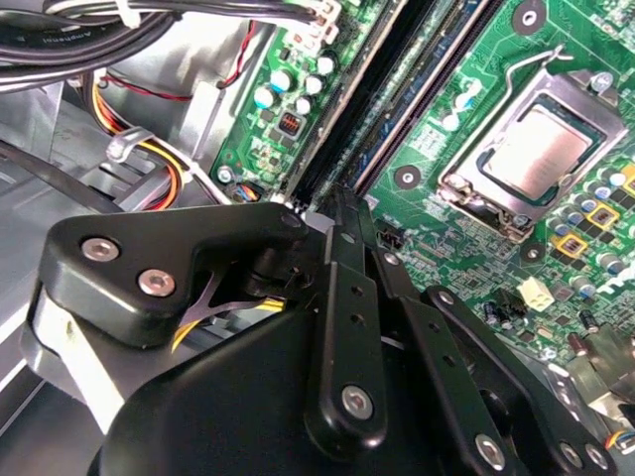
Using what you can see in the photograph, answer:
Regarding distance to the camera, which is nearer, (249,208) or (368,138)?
(249,208)

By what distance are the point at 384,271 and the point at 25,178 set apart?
124 mm

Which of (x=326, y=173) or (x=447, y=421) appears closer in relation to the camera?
(x=447, y=421)

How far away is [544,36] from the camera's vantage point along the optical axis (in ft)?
0.48

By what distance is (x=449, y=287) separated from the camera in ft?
0.69

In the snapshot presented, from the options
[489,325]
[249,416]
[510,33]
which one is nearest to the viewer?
[249,416]

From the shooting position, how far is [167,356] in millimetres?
74

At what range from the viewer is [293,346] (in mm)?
79

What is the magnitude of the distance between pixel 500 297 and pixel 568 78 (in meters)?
0.11

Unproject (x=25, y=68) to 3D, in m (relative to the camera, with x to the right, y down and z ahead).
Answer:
(-0.083, -0.047, 0.111)

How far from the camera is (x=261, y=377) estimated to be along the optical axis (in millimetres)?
69

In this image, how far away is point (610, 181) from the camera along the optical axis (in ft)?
0.55

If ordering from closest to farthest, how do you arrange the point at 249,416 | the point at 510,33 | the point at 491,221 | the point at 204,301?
the point at 249,416, the point at 204,301, the point at 510,33, the point at 491,221

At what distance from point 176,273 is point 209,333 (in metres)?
0.19

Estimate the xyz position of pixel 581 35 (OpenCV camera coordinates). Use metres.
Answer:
(0.099, -0.075, 0.145)

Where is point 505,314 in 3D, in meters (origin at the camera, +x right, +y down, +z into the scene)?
(0.099, 0.042, 0.205)

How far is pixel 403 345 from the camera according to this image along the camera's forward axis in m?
0.10

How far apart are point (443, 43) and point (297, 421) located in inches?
5.67

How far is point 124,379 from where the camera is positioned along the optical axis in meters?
0.07

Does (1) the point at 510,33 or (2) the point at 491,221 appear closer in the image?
(1) the point at 510,33

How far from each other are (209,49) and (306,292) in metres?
0.13

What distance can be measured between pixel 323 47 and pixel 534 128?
9.1cm

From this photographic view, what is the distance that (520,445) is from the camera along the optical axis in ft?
0.29
